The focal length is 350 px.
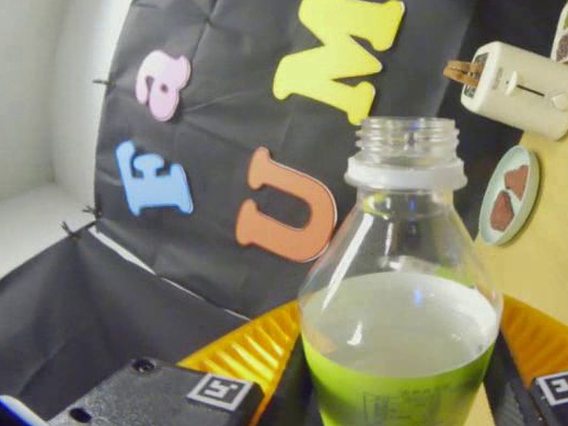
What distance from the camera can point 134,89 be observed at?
3.687 feet

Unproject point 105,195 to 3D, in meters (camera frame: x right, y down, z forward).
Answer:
(-0.783, -0.038, 1.371)

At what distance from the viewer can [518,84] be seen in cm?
39.1

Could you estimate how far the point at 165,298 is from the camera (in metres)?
1.094

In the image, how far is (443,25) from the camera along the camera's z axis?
2.063ft

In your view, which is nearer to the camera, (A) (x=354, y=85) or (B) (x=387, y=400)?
(B) (x=387, y=400)

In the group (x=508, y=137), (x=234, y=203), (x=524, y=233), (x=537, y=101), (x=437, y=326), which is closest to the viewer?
(x=437, y=326)

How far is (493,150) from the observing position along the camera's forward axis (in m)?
0.698

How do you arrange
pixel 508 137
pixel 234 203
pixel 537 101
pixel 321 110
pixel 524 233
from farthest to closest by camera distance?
pixel 234 203 → pixel 321 110 → pixel 508 137 → pixel 524 233 → pixel 537 101

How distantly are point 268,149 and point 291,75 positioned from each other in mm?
238

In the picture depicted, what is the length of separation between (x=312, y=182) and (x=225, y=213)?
32.7 centimetres

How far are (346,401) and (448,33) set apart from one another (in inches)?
32.58

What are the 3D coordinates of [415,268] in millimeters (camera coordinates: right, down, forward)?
(34, 18, 91)

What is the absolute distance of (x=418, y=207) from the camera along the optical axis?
0.090 m

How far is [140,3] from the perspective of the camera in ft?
3.257

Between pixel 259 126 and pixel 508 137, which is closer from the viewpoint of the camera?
pixel 508 137

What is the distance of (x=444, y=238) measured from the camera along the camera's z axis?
90 mm

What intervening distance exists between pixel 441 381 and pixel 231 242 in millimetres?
1078

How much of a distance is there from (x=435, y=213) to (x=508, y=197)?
21.95 inches

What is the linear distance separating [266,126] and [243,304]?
0.671 m

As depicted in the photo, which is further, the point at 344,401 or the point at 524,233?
the point at 524,233

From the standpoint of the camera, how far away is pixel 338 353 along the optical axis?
9.4 cm

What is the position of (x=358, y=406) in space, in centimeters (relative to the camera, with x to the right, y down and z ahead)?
(1.6, 7.2, 9.5)
